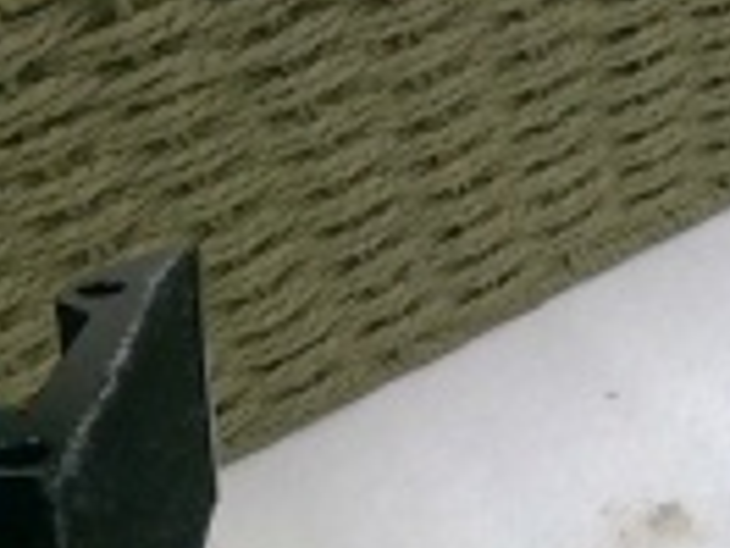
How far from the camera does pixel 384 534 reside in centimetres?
25.2

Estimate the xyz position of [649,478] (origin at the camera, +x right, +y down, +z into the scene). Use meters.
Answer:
(0.060, 0.043, 0.248)

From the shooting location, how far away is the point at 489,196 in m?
0.278

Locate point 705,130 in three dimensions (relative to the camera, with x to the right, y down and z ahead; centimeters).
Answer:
(8.5, -3.5, 29.9)

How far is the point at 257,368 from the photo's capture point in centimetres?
27.0

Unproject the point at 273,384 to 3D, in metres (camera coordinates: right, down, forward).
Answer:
(-0.020, 0.026, 0.274)

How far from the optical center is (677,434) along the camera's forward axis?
0.257m

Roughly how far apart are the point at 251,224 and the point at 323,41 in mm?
40

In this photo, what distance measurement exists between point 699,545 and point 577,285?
0.092 meters

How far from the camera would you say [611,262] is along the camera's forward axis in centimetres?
31.0

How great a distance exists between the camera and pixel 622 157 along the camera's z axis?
0.955 ft

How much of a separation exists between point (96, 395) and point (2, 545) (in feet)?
0.045

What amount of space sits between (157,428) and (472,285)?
0.193 metres

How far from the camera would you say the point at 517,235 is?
287 millimetres

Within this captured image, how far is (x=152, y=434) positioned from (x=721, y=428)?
0.605ft

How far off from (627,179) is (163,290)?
0.673 feet

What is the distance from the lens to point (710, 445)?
252 millimetres

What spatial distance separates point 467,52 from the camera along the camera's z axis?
0.260 metres
